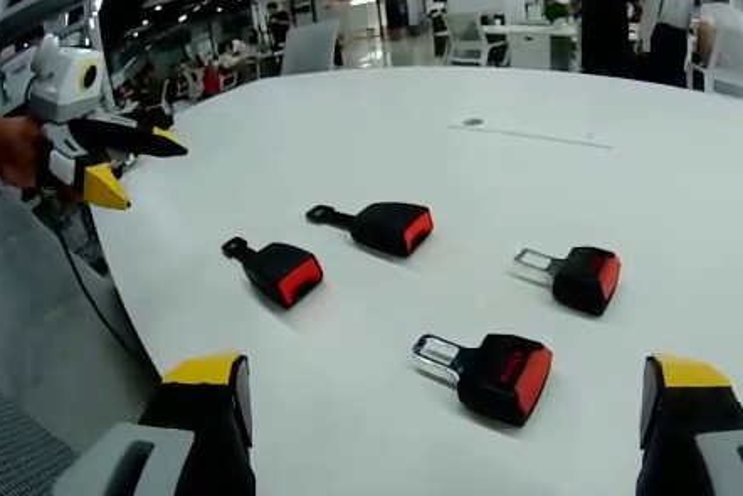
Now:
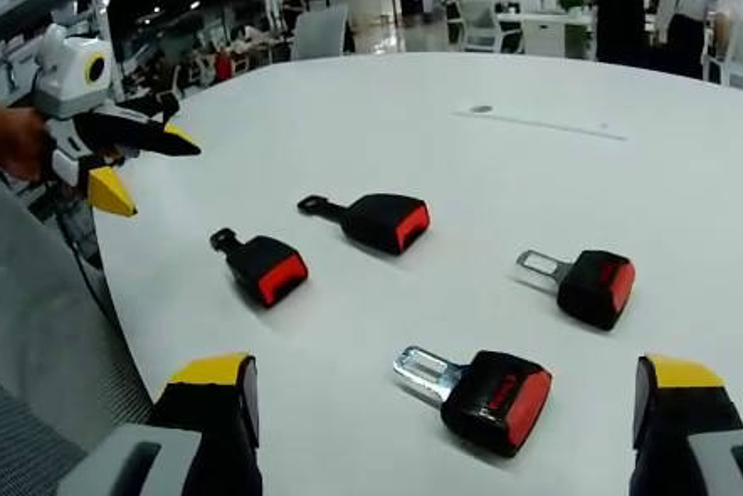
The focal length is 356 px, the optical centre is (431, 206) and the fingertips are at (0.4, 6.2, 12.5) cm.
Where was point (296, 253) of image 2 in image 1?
[313, 256]
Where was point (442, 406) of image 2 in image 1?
[457, 385]
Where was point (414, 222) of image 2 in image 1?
[419, 227]
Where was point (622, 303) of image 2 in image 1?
[610, 291]
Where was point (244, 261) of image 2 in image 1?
[261, 266]
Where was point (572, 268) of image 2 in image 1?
[564, 263]
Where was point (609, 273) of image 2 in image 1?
[597, 265]
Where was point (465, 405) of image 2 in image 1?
[477, 381]
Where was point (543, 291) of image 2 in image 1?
[539, 284]
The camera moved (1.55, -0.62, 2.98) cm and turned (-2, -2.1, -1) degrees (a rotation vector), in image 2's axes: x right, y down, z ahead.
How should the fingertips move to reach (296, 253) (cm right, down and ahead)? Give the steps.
In image 1: (313, 256)
Lens distortion: small
With the camera's turn undone = (313, 256) rotated by (2, 2.1, 1) degrees = (327, 241)
Shift in x = 327 − 296 = 31 px
Pixels from centre = 327 − 431 = -104 px
Depth = (focal length × move right − pixels from centre × move ahead) / shift = (356 × 1.55 − (-104) × 2.98) / 31 = (551.8 − (-309.92)) / 31 = 861.72 / 31 = 27.8 cm
Right of the camera ≈ -11.1 cm
Down from the camera ≈ 3.8 cm
Offset = (right, down, depth) − fingertips = (-11.1, 3.8, 27.8) − (0.4, 6.2, 12.5) = (-11.5, -2.4, 15.3) cm
Would closing now pinch that exact spot? no
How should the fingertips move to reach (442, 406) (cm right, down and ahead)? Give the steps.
In image 1: (457, 385)
Lens distortion: too large to triangulate
Depth ≈ 16.4 cm
Right of the camera ≈ 0.6 cm
Down from the camera ≈ 10.3 cm
Offset = (right, down, depth) − fingertips = (0.6, 10.3, 16.4) − (0.4, 6.2, 12.5) = (0.2, 4.1, 3.9) cm
Would closing now pinch that exact spot? no
